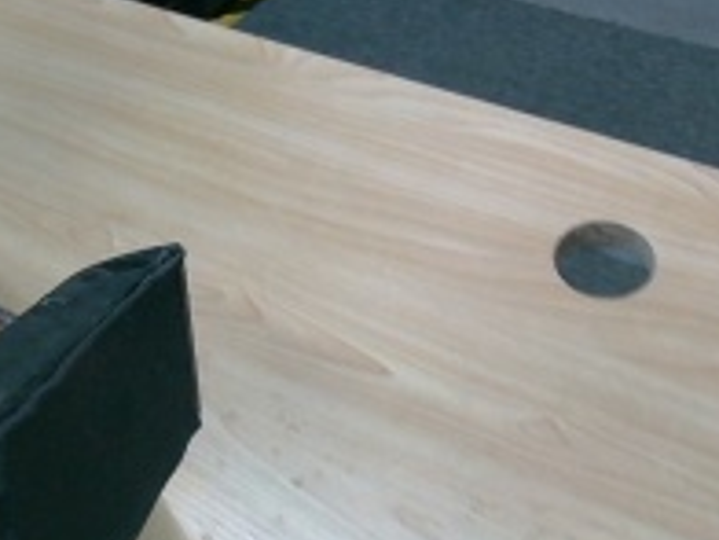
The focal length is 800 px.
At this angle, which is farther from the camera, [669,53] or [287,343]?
[669,53]

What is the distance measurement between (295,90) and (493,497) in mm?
292

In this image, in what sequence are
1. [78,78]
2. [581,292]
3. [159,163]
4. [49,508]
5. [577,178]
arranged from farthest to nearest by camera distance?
[78,78]
[159,163]
[577,178]
[581,292]
[49,508]

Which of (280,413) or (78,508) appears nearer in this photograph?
(78,508)

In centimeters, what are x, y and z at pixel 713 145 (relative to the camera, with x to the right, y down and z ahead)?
(58.0, -20.4, 123.2)

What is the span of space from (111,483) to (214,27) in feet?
1.721

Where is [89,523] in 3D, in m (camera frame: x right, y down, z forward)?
(-0.023, 0.022, 0.075)

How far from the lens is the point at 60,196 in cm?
47.3

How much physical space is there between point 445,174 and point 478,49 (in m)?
1.129

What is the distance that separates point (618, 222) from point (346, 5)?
136.3 centimetres

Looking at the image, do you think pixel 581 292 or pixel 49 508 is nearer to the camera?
pixel 49 508

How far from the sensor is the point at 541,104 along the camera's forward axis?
1360mm

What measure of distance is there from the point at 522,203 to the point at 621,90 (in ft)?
3.450

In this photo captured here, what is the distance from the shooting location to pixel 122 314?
81 mm

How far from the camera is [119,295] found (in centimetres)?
8.3

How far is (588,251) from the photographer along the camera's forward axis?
1.275 feet

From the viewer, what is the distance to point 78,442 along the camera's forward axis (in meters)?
0.073

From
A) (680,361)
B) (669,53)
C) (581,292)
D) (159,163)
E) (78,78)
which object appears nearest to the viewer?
(680,361)

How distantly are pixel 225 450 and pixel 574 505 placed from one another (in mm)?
147

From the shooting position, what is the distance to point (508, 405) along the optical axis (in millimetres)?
342

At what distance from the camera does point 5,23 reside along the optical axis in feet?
1.976

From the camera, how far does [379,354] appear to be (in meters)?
0.369

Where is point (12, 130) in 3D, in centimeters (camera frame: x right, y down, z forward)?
(-21.0, -8.7, 51.8)
